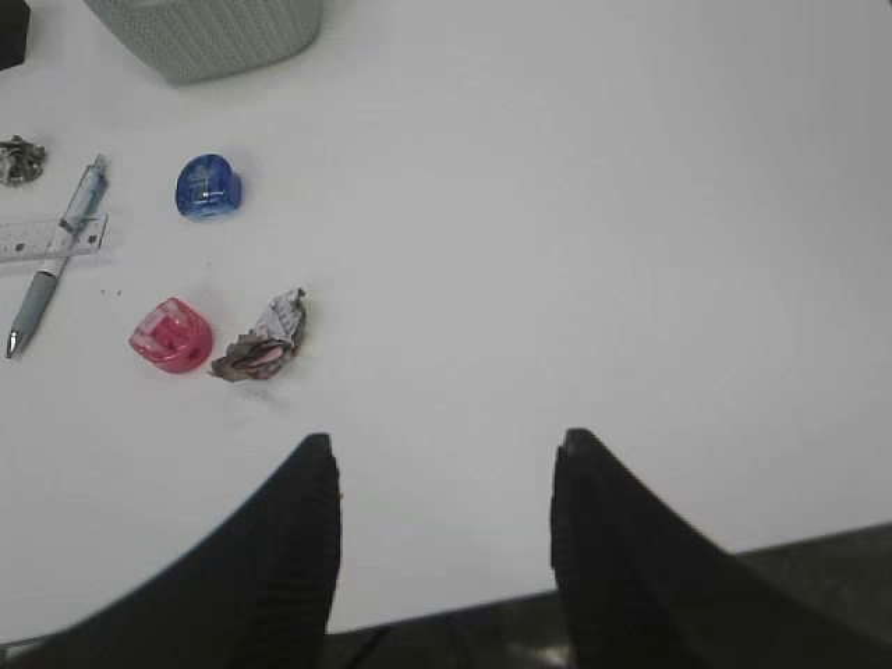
If the hand sits mid-frame, which side of it, left or right, has less room to spare because of the pink sharpener near (172, 337)? Left.
After applying np.flipud to the image, which would appear lower, the pen near (91, 188) or the pink sharpener near (172, 337)? The pen.
If y counts upward from the bottom of the image, does min(y of the pink sharpener near (172, 337), y of the pen near (91, 188)) equal the y of the pink sharpener near (172, 337)? Yes.
To slide the paper near (261, 351) away from the centre of the photo, which side of it should I push, right or left? Right.
